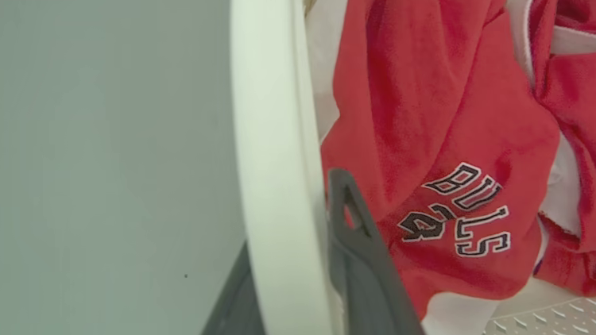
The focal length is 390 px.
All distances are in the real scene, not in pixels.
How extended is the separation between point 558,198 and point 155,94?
212mm

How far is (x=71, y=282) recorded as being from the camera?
0.20m

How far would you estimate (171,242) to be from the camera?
208 millimetres

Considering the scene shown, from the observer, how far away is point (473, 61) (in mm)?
156

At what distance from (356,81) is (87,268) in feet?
0.55

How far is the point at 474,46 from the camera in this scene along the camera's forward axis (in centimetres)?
15.5

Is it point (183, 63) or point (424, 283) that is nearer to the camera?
point (424, 283)

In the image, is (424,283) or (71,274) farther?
(71,274)

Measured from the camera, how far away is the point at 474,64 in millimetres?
160

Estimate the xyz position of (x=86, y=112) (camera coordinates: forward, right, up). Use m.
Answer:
(0.207, -0.113, 0.030)

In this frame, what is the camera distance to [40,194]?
201mm

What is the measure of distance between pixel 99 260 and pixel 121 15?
0.438 feet

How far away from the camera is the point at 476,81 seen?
159 mm

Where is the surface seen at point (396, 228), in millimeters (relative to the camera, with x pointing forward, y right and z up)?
(172, 45, -27)

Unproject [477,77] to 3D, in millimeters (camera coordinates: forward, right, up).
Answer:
(160, 76, 38)

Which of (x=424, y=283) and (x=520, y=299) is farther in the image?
(x=520, y=299)

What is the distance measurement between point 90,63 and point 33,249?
0.335 feet

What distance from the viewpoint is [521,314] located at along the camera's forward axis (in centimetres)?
19.7

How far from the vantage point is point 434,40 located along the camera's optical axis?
0.483ft

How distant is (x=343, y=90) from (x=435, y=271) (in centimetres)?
9.3

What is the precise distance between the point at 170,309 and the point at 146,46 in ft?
0.47
